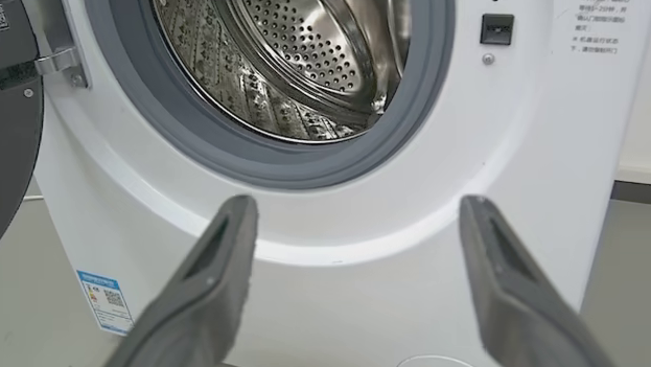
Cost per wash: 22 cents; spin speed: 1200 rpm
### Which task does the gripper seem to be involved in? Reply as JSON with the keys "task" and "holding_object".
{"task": "working with an open front-loading washing machine, perhaps loading, unloading or closing it", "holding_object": false}

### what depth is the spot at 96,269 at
Approximately 678 millimetres

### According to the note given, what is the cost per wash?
The cost per wash is 22 cents.

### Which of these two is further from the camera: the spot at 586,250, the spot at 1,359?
The spot at 1,359

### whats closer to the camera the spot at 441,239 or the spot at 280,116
The spot at 441,239

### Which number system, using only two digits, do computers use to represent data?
Binary

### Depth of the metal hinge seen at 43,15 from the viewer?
Approximately 493 millimetres

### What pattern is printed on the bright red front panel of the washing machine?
The front panel of the washing machine is white, not bright red.

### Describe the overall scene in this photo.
A white front-loading washing machine fills most of the view, with its round door open and its shiny metal drum visible inside a grey rubber seal. Two blurry grey gripper fingers reach in from the bottom of the picture. There is a blue and white label near the machine's lower left, and some printed text at its upper right.

